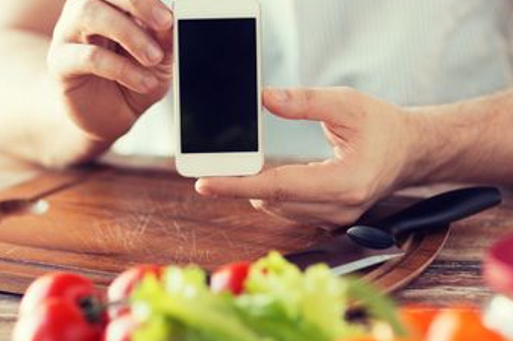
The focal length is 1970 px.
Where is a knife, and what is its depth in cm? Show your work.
Location: (395, 231)
Endpoints: (299, 267), (498, 190)
Apparent size = sqrt((498 - 299)^2 + (267 - 190)^2) = 213 px
Physical size ≈ 14.1 cm
Distance = focal length * physical size / apparent size = 1970 * 14.1 / 213 = 130.4 cm
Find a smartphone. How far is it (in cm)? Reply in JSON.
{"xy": [217, 85], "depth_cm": 130.3}
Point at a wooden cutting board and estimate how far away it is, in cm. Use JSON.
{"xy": [123, 229], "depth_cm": 138.3}
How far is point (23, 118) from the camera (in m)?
1.599
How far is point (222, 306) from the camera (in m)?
1.021
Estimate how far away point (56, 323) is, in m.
1.099
